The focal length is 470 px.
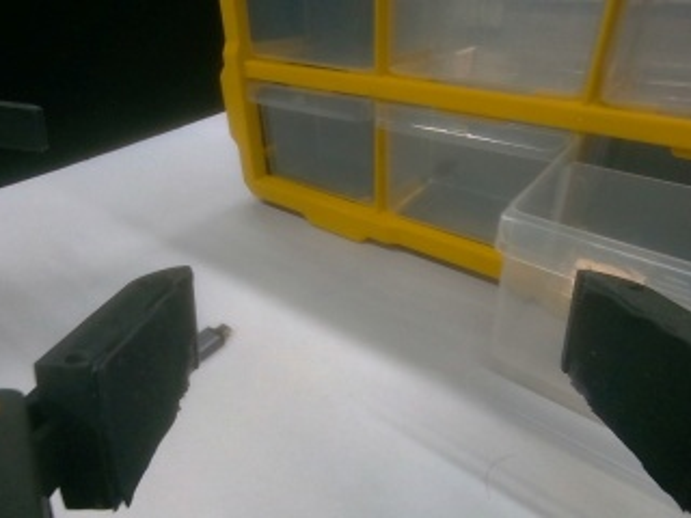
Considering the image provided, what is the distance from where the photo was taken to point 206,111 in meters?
0.63

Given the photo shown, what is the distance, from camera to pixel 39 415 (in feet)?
0.19

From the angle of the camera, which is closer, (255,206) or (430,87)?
(430,87)

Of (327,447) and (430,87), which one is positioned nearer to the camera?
(327,447)

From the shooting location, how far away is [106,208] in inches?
16.30

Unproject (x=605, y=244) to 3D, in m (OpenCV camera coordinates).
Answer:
(0.083, -0.004, 0.151)

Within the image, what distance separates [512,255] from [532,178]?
114mm

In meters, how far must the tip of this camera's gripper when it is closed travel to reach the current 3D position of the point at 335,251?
0.23

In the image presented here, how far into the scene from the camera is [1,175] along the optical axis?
1.577ft

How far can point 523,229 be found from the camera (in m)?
0.17

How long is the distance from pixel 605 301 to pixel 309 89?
0.28 meters

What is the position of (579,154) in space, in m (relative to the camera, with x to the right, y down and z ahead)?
(0.114, -0.051, 0.231)

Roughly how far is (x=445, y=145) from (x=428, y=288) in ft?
0.30

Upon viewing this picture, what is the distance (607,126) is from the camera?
22.1cm

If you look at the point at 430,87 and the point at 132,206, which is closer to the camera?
the point at 430,87

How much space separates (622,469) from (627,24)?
0.19m

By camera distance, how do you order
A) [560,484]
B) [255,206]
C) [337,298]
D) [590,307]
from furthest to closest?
[255,206] > [337,298] > [560,484] > [590,307]

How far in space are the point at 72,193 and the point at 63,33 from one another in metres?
0.17

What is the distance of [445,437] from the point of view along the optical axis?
215 millimetres

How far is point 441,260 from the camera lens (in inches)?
13.06

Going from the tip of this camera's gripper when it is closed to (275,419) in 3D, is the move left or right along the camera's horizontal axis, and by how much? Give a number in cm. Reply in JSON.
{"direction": "left", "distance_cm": 4.0}

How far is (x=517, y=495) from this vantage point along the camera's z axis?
191 mm

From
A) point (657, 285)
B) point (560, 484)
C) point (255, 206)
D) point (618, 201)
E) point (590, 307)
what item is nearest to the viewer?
point (590, 307)

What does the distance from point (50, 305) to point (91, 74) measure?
0.32 m

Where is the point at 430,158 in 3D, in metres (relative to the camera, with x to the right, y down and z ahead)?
(0.055, -0.064, 0.302)

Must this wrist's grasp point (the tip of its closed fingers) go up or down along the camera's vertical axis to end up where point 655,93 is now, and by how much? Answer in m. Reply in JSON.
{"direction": "up", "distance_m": 0.081}

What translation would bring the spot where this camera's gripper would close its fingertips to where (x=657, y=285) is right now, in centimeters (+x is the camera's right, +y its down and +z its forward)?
(8.7, 0.2, 3.0)
